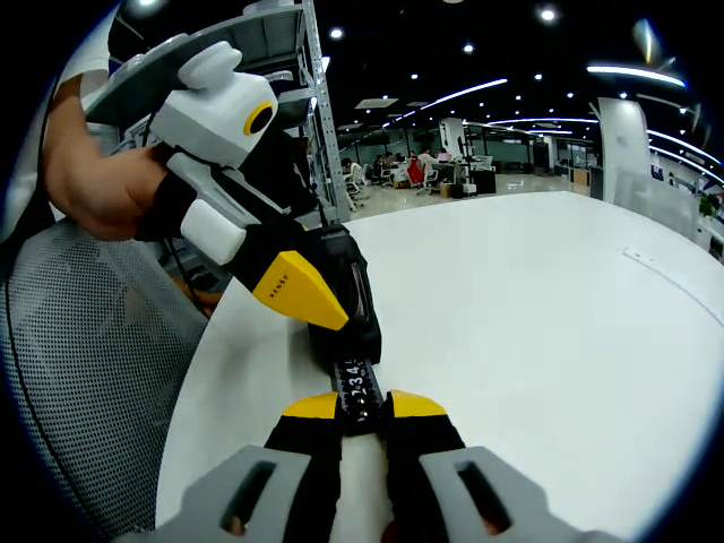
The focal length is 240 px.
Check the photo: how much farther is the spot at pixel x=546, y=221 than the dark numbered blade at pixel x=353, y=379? 23.5 cm.
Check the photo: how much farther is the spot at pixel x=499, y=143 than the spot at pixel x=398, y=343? 460.6 cm.
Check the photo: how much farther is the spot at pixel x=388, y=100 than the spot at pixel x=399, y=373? 428.6 cm.
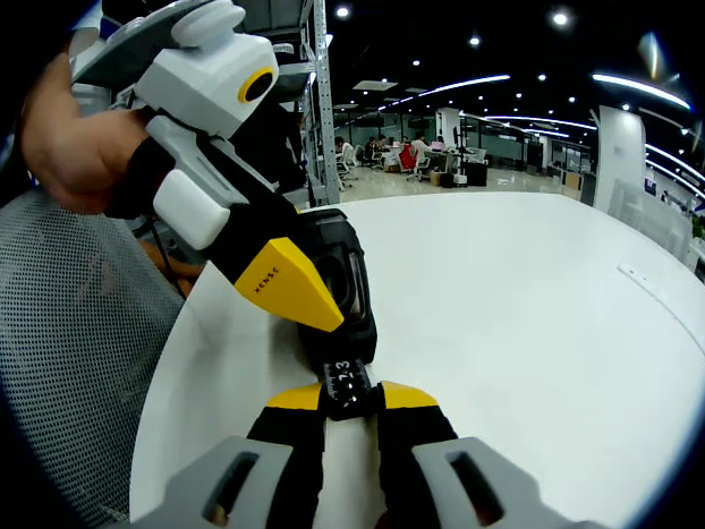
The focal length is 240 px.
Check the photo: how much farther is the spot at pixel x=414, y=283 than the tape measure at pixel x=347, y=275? 8.8 cm.
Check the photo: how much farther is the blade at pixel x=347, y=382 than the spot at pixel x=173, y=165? 4.6 cm.
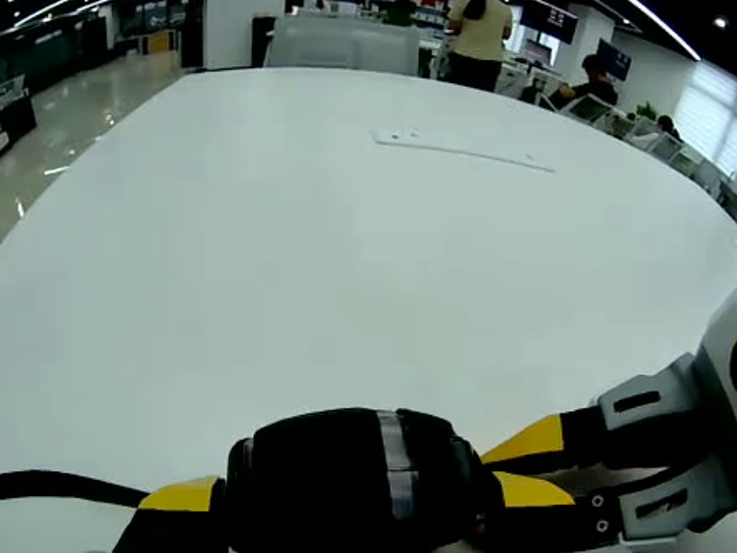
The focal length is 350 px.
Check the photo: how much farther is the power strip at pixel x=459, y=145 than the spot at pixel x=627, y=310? 19.3 cm.
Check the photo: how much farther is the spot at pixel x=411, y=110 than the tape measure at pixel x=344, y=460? 46.5 cm.
